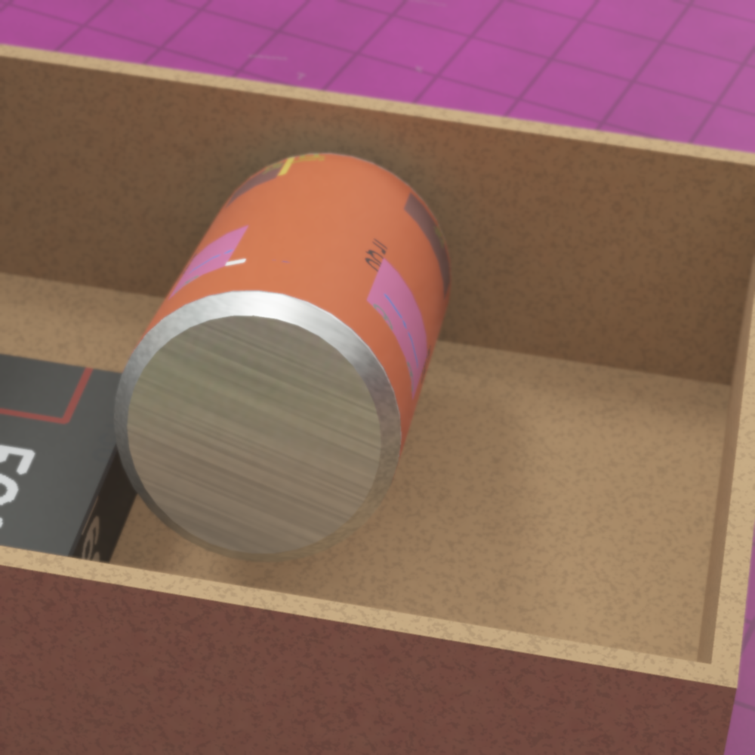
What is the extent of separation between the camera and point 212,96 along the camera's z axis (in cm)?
69.2

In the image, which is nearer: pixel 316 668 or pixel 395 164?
pixel 316 668

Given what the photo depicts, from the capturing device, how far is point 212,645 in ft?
1.773

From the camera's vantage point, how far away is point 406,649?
531mm

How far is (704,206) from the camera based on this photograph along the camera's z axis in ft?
2.245

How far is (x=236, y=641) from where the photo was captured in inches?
21.20

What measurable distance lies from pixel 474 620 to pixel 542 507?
48 millimetres

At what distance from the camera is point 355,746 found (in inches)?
21.68

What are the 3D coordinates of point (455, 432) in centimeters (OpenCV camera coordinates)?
(2.1, 1.5, 69.5)

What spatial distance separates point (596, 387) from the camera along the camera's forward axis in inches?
28.10

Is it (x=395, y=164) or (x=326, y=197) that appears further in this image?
(x=395, y=164)

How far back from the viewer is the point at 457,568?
0.652 metres

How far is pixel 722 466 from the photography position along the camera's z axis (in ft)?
2.215

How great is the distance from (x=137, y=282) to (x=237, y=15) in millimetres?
165

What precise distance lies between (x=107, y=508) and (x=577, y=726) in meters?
0.150

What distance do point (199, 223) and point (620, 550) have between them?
0.497 feet

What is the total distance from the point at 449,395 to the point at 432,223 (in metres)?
0.053

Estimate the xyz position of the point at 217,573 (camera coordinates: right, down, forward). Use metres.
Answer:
(-0.040, 0.049, 0.646)

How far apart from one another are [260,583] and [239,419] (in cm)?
7.2

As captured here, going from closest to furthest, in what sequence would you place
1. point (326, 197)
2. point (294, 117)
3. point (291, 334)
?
point (291, 334)
point (326, 197)
point (294, 117)

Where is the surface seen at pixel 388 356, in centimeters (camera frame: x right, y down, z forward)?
(0.2, -0.5, 58.9)

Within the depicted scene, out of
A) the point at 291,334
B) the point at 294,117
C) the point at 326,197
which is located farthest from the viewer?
the point at 294,117

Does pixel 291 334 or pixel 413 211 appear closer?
pixel 291 334
